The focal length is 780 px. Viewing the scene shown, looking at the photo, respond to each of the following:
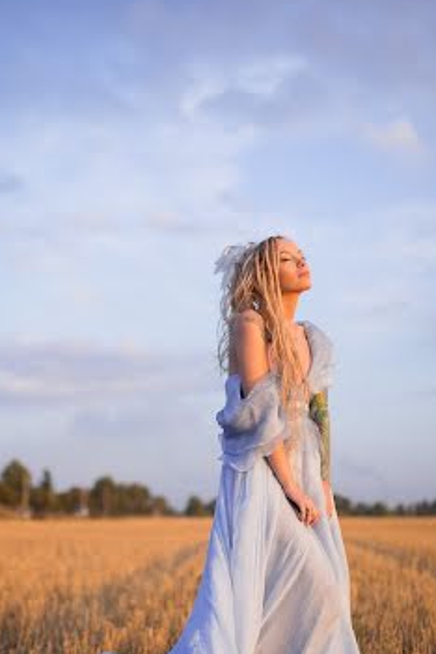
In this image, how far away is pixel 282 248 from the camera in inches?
170

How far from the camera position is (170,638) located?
652cm

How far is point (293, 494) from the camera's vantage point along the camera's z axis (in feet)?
13.3

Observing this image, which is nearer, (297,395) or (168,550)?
(297,395)

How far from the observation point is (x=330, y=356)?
4472 mm

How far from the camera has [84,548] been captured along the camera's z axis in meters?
21.8

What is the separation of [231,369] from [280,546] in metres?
0.97

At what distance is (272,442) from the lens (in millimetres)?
4036

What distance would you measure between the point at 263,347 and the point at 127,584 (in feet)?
28.8

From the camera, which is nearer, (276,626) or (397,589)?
(276,626)

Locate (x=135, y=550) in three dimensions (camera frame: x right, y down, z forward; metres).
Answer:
(-2.21, 5.96, 20.54)

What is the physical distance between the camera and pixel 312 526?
13.8ft

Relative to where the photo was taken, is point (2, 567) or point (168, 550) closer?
point (2, 567)

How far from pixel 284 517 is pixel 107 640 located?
3074mm

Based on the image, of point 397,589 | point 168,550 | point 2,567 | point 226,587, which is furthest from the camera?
point 168,550

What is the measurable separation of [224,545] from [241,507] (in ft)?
0.67

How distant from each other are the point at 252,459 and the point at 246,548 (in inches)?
17.8

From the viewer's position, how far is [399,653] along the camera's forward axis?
5.52 metres

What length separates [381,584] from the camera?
10851 mm

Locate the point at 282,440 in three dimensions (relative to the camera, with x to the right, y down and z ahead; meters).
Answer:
(0.33, 0.59, 4.07)

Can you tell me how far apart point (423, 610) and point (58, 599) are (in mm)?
4792

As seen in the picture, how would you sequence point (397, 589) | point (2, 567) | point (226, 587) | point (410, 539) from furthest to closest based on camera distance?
point (410, 539) → point (2, 567) → point (397, 589) → point (226, 587)

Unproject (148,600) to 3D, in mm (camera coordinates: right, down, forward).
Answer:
(-817, 3210, 9018)
